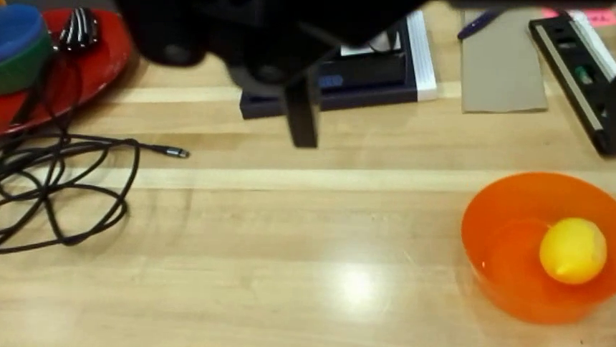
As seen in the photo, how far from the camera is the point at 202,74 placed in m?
0.54

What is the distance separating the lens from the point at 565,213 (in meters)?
0.35

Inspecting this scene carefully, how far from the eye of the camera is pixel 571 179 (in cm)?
34.6

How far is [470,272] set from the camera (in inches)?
13.90

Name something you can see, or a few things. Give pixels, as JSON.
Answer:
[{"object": "glossy red plate", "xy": [114, 48]}]

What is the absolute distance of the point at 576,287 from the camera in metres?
0.32

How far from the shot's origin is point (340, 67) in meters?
0.47

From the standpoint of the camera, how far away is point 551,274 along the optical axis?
1.036 feet

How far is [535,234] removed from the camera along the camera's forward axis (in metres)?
0.35

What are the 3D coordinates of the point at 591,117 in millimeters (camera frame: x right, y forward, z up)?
(226, 405, 45)
